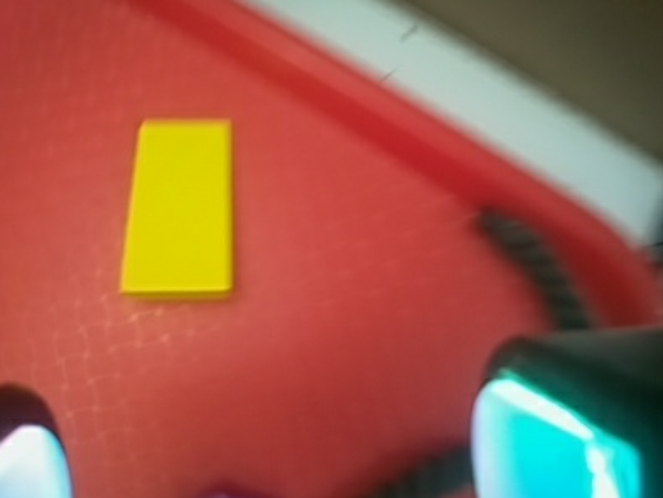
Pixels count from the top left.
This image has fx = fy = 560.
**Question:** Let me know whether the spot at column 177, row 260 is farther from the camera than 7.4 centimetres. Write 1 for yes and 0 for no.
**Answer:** 1

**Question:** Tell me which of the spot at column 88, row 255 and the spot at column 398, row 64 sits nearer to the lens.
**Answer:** the spot at column 88, row 255

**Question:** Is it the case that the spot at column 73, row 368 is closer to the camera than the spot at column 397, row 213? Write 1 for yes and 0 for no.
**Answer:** 1

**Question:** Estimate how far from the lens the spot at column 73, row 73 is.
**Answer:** around 17.9 centimetres

